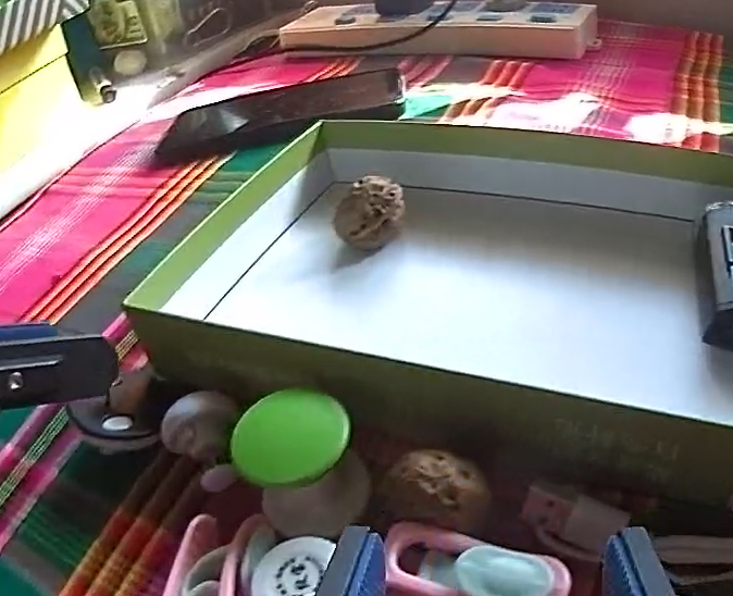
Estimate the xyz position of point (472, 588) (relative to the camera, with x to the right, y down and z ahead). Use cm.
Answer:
(2.2, 6.4, 13.7)

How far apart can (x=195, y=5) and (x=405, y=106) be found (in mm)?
347

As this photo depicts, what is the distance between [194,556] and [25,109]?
0.484 m

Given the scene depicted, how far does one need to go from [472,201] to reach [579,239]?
2.23 inches

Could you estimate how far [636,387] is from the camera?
19.8cm

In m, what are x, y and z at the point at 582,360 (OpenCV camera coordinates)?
(0.071, 0.020, 0.213)

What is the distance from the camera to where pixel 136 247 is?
1.112 ft

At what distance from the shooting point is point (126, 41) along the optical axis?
0.635m

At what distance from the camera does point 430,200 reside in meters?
0.307

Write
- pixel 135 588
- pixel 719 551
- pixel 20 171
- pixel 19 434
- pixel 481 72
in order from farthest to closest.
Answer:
pixel 20 171 > pixel 481 72 > pixel 19 434 > pixel 135 588 > pixel 719 551

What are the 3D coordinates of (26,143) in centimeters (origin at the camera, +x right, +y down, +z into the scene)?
(-29.9, -13.9, 52.1)

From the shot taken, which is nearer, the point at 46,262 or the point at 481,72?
the point at 46,262

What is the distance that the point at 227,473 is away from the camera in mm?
196

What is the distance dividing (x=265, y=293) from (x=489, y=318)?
0.308 feet

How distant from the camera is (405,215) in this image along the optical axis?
0.302 metres

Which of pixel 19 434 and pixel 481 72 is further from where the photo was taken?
pixel 481 72

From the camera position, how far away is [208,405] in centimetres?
20.0

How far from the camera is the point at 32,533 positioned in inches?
8.03

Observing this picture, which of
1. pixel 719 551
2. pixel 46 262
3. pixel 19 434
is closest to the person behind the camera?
pixel 719 551

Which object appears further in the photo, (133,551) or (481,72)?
(481,72)

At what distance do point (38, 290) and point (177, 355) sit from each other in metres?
0.152

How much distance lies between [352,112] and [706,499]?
303mm

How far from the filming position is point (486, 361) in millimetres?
220
